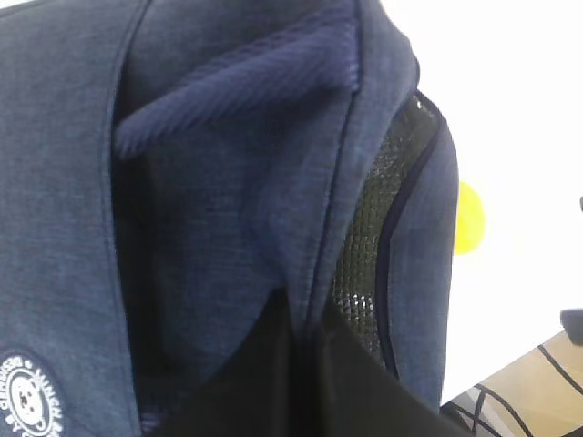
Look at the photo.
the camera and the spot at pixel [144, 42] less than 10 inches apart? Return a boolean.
true
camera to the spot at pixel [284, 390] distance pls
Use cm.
7.5
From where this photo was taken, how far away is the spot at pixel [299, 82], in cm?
10.3
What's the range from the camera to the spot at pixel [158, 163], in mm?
123
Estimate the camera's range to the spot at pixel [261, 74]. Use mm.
103
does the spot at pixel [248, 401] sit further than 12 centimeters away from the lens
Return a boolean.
false
